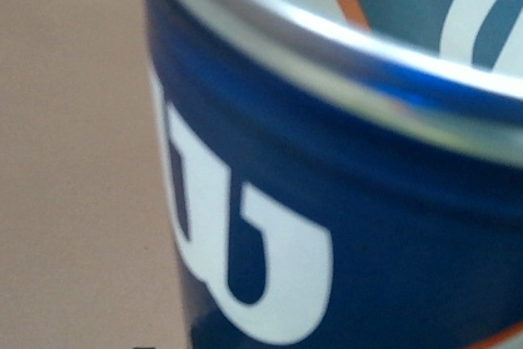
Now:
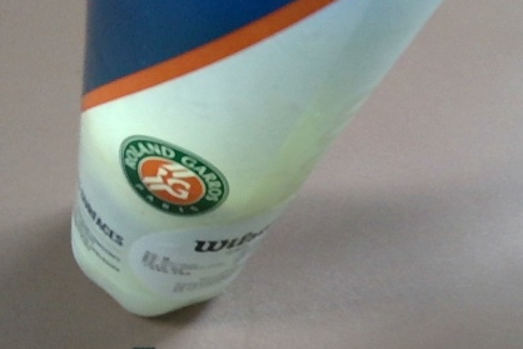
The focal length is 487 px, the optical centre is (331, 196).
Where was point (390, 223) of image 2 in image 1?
hidden
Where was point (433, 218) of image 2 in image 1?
out of view
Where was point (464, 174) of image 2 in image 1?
out of view
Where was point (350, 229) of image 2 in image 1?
hidden
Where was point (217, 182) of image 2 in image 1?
out of view
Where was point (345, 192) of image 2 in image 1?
hidden
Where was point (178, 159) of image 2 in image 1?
out of view
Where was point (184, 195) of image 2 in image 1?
out of view
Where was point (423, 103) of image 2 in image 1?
hidden
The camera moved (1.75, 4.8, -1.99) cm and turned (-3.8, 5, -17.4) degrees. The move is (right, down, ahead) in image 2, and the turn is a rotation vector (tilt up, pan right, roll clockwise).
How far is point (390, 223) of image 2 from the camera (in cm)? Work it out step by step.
In image 1: hidden, so can't triangulate
Depth by eye ≈ 30.6 cm
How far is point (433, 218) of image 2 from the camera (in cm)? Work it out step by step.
In image 1: out of view, so can't triangulate
Depth by eye ≈ 32.5 cm
